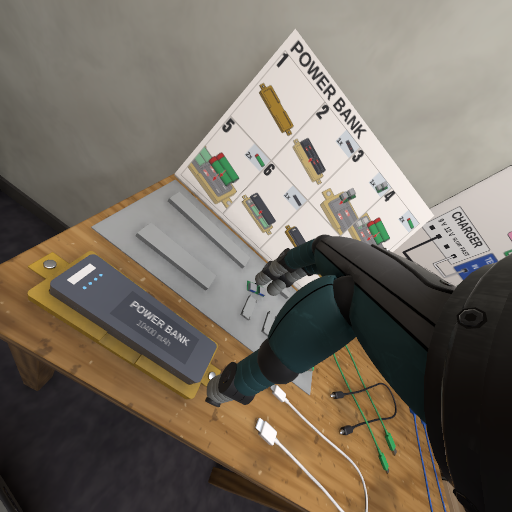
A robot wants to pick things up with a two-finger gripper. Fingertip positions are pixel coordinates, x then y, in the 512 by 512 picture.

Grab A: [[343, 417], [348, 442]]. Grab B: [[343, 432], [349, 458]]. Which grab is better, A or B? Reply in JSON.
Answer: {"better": "A", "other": "finger_hits_object"}

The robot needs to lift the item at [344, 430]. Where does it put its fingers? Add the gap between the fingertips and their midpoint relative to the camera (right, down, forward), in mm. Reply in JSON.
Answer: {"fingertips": [[348, 417], [353, 437]], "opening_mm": 27, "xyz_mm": [166, 298, 374]}

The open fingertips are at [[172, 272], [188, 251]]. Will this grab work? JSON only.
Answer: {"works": true}

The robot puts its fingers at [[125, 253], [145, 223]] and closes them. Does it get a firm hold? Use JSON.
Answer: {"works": false, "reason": "off_balance"}

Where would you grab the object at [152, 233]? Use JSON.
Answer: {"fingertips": [[167, 270], [187, 248]]}

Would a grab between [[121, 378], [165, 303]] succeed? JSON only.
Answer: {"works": true}

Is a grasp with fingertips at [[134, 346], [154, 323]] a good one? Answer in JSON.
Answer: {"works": false, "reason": "too_narrow"}

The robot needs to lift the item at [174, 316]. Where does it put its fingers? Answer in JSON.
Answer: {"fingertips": [[99, 361], [162, 300]]}

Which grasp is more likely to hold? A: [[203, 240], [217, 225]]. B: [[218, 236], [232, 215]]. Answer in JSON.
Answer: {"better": "A", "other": "finger_hits_object"}

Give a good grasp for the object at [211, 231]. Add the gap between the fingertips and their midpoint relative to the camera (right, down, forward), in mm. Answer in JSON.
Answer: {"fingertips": [[200, 243], [220, 222]], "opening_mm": 73, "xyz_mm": [-79, -41, 377]}

